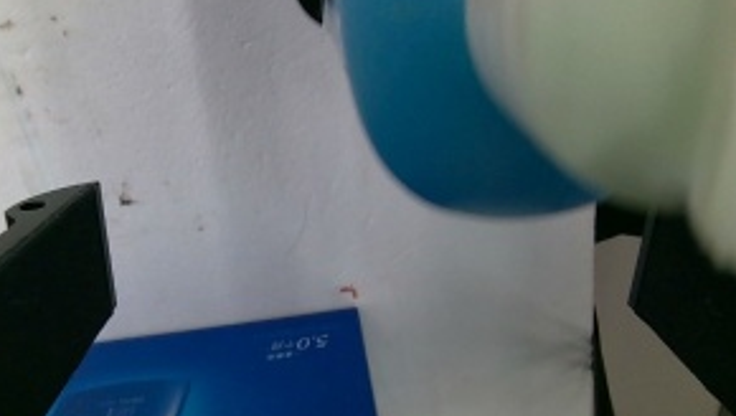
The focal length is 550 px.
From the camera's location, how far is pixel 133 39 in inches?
10.19

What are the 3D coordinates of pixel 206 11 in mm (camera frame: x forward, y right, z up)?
(259, -78, 95)

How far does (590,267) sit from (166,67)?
10.48 inches

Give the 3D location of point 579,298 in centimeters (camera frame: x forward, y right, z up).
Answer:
(34.8, 12.8, -5.5)

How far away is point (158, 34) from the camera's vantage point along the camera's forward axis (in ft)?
0.852

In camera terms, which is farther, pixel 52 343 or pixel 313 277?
pixel 313 277

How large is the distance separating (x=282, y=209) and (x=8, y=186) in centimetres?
14.7

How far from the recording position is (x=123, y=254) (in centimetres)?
30.1

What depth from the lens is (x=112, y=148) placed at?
0.912 feet

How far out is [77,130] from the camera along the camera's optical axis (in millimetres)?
272

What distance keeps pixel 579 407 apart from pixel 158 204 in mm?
302

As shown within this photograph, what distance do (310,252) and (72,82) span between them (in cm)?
15.4

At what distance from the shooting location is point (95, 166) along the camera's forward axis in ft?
0.919

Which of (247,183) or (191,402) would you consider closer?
(191,402)

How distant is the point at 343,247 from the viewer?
0.316 m

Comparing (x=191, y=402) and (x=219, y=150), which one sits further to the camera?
(x=219, y=150)

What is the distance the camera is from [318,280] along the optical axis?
32.3 cm

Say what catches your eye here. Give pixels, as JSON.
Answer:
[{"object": "cap", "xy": [673, 52]}]
